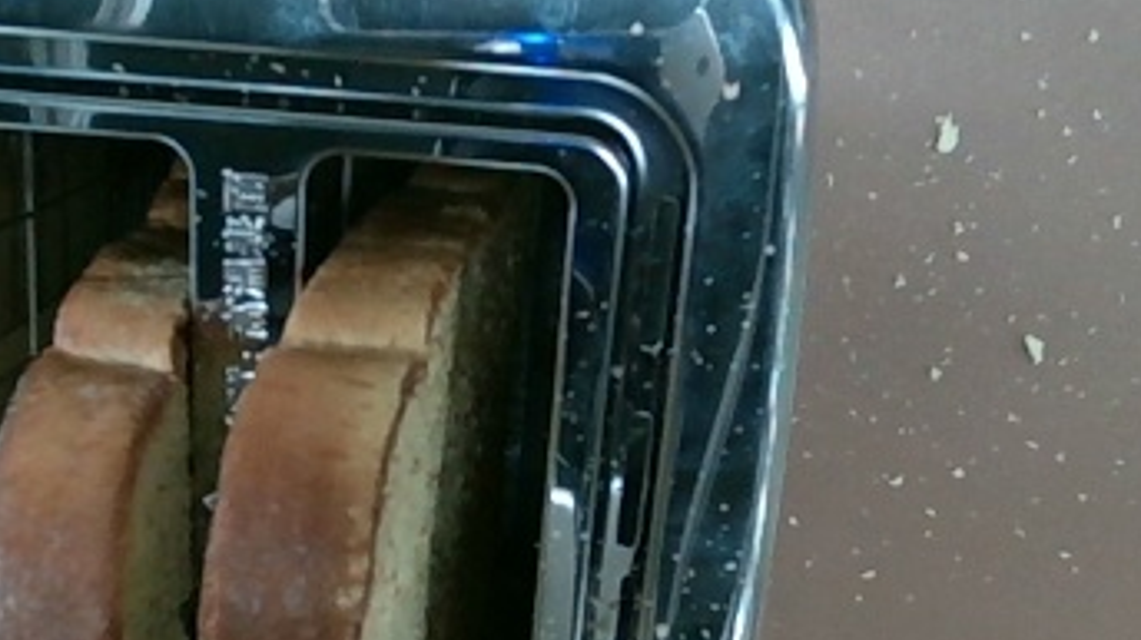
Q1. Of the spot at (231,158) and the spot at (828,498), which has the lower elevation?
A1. the spot at (828,498)

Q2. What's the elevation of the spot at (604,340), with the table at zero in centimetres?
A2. about 18.0 cm

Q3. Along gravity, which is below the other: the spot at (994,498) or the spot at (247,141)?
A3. the spot at (994,498)

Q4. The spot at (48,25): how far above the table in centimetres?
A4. about 18.3 cm

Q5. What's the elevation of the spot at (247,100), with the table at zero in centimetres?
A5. about 18.2 cm

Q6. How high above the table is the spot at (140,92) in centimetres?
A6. about 18.2 cm

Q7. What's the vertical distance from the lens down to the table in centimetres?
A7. about 35.0 cm

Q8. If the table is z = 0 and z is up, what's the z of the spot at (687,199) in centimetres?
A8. about 18.2 cm

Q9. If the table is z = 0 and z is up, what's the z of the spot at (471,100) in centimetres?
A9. about 18.2 cm

